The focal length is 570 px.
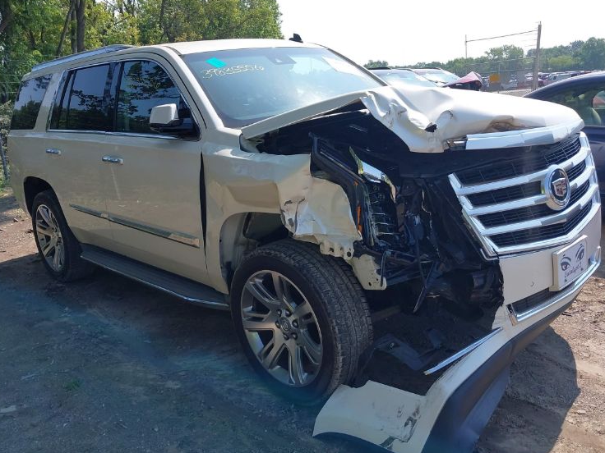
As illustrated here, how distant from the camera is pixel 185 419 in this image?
3.16 m

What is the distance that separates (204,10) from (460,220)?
28.7m

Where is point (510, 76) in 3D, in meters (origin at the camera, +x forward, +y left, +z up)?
(18.97, -6.81, 4.92)

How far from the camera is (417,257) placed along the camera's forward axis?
2.75 meters

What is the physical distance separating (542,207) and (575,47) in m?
30.9

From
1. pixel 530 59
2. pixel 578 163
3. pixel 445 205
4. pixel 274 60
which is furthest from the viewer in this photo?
pixel 530 59

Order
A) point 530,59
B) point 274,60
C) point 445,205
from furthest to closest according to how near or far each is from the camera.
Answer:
point 530,59, point 274,60, point 445,205

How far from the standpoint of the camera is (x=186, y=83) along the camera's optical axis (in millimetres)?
3750

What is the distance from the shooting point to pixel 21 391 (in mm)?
3609

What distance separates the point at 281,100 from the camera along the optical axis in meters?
3.87

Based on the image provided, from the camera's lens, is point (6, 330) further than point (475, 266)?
Yes

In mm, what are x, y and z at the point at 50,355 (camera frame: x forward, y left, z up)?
(4083, 1834, -942)

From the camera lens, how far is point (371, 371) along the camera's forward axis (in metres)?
3.46

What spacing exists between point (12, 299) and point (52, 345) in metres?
1.39

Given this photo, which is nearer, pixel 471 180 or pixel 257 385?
pixel 471 180

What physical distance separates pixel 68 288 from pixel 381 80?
355 cm

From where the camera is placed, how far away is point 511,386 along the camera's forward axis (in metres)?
3.30

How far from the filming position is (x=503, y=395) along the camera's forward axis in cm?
322

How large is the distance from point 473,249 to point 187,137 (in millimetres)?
1912

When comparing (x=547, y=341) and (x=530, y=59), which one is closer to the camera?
(x=547, y=341)

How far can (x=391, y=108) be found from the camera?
2.73 m

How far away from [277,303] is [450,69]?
20.0 metres

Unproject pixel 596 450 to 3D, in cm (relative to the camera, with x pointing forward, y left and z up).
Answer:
(275, -141, -108)
